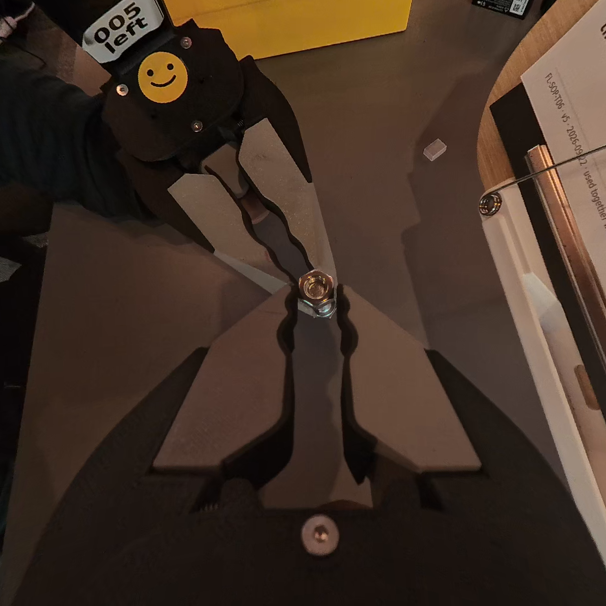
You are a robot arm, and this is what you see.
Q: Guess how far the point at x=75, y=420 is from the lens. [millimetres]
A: 272 mm
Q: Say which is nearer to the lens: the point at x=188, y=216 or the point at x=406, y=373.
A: the point at x=406, y=373
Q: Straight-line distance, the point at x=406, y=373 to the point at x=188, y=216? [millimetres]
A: 140 mm
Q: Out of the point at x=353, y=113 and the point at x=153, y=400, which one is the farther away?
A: the point at x=353, y=113
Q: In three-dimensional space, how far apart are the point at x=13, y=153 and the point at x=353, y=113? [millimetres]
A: 297 mm
